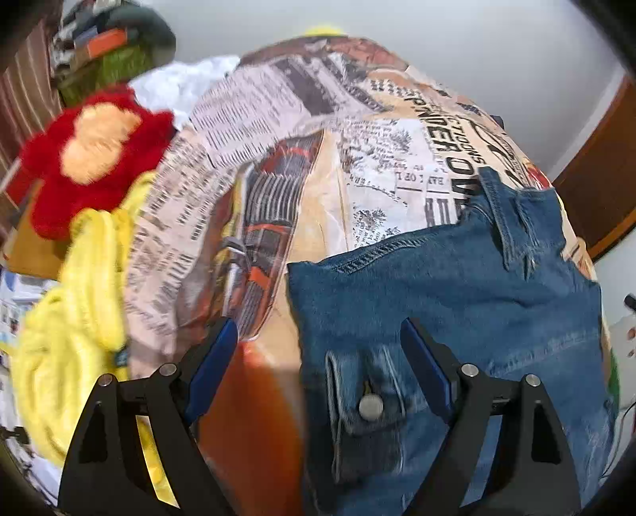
How far from the camera would you say the point at (445, 287) is? Measure in mm. Answer in JSON. -> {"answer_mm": 196}
Of the point at (431, 198) and the point at (444, 384), which lies nearer to the camera? Answer in JSON. -> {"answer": "point at (444, 384)"}
From where this photo was taken, how far away is the point at (394, 363)? Measure in mm. Answer in JSON. -> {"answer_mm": 160}
the depth at the point at (345, 198)? Measure in mm. Answer in JSON. -> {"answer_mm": 247}
What distance is the point at (168, 129) from the camera at? Measure in mm. Answer in JSON. -> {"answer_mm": 306}
does the point at (235, 201) exceed 450 millimetres in distance from the camera
Answer in JSON. -> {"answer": false}
